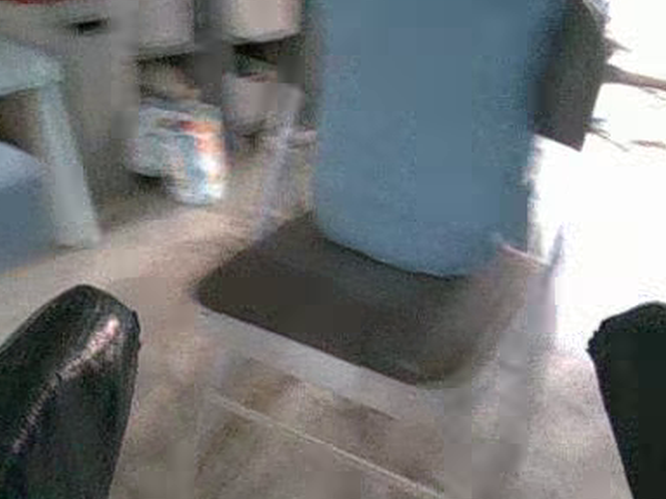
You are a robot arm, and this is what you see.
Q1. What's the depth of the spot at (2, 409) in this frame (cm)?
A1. 6.6 cm.

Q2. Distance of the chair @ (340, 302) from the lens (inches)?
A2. 34.0 in.

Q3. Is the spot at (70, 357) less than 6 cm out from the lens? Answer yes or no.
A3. No.

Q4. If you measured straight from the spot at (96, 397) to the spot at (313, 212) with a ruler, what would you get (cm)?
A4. 96.8 cm.

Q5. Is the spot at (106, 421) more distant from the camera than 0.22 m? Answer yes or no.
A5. No.

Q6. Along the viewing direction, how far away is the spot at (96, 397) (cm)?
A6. 8.3 cm.

